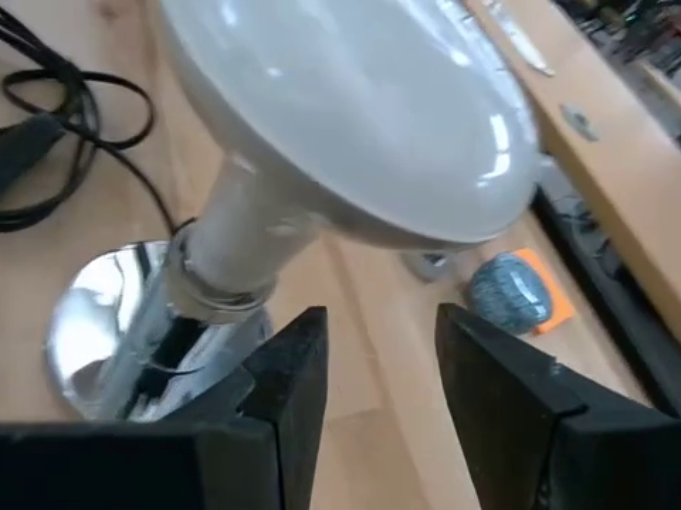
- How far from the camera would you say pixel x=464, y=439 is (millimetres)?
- Approximately 90 mm.
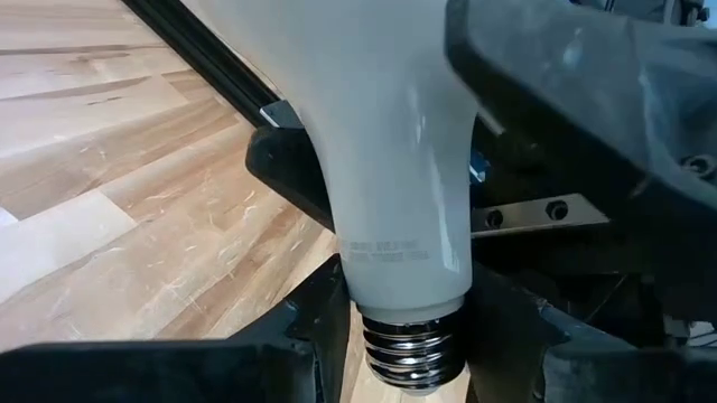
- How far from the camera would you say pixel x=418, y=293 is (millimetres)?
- Approximately 82 mm.
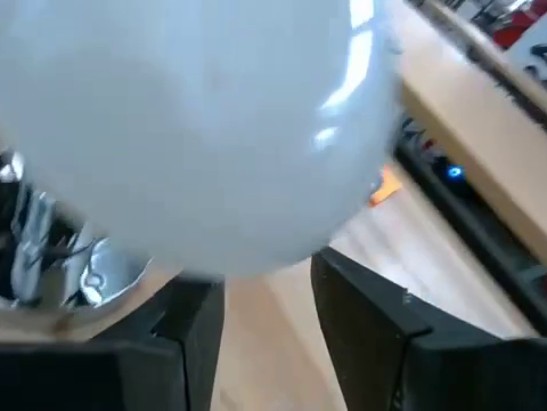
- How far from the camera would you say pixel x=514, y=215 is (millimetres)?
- Approximately 487 mm.
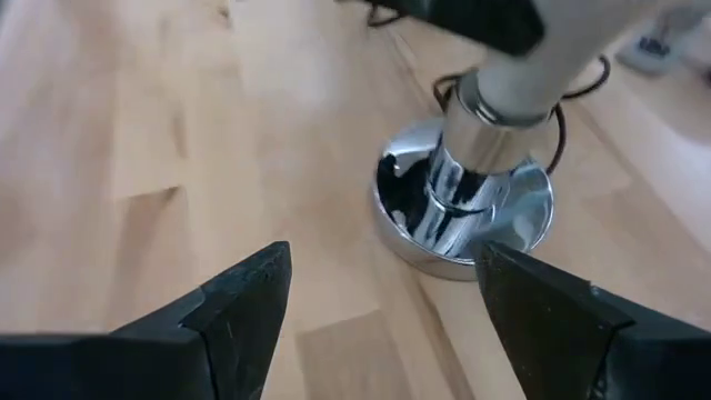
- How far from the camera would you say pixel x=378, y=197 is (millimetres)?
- Approximately 197 mm.
